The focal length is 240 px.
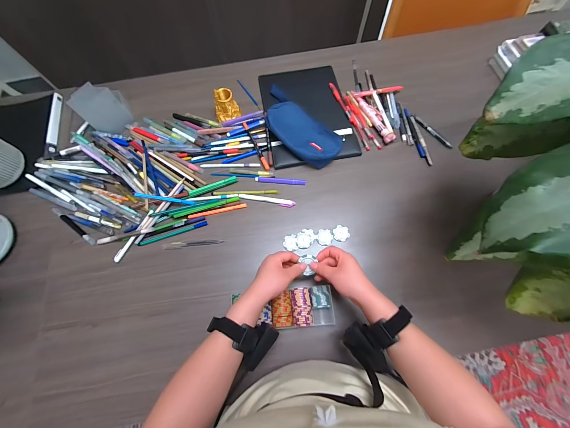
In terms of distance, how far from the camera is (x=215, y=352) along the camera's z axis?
0.329 m

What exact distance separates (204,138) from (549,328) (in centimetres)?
84.8

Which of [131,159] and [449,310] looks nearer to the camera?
[449,310]

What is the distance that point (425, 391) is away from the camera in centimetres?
31.3

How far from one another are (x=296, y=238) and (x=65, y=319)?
52.0cm

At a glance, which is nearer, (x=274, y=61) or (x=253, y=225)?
(x=253, y=225)

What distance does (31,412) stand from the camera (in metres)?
0.459

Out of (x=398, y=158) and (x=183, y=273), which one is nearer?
(x=183, y=273)

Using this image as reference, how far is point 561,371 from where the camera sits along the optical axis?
1.045 m

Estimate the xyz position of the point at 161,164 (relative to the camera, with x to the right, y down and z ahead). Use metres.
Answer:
(-0.321, -0.129, 0.629)

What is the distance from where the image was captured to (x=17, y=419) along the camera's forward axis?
1.486ft

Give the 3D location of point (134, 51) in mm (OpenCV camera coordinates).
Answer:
(-872, -938, 1401)

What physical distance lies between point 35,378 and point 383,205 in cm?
82.3

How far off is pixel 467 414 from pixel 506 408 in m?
1.188

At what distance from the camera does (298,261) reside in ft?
1.472

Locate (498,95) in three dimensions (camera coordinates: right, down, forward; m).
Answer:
(0.231, -0.127, 0.261)

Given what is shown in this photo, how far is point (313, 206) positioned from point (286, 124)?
22.8cm

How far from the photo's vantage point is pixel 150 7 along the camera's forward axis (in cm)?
132.1

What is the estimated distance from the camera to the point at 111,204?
593 mm

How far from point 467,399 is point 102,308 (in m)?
0.642

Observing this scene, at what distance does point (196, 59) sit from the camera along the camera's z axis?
1.599 m

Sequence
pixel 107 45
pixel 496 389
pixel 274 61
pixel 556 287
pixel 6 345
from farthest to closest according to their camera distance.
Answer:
pixel 107 45
pixel 496 389
pixel 274 61
pixel 6 345
pixel 556 287

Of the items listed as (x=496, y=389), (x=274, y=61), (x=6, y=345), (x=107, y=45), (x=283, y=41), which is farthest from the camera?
(x=283, y=41)
